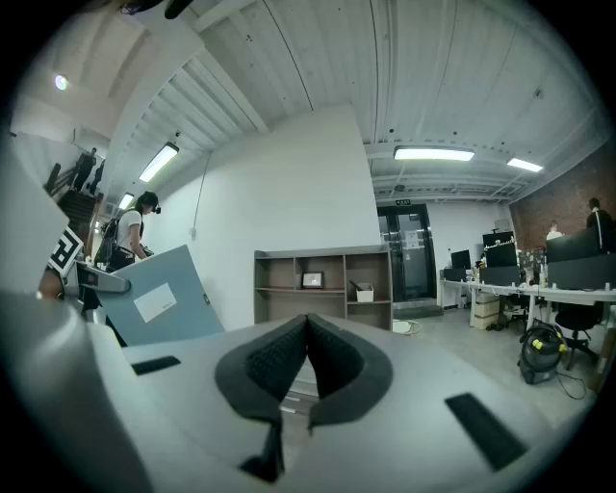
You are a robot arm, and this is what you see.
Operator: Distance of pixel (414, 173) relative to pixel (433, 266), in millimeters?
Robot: Best guess: 2355 millimeters.
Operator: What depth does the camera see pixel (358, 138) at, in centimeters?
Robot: 105 centimeters, roughly.
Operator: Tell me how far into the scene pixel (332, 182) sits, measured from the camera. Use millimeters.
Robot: Maybe 1050 millimeters.
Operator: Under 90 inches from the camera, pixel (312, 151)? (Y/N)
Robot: Y.
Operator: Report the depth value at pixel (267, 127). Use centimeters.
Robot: 127 centimeters or so.
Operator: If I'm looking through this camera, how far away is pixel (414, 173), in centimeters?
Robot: It's roughly 213 centimeters from the lens.
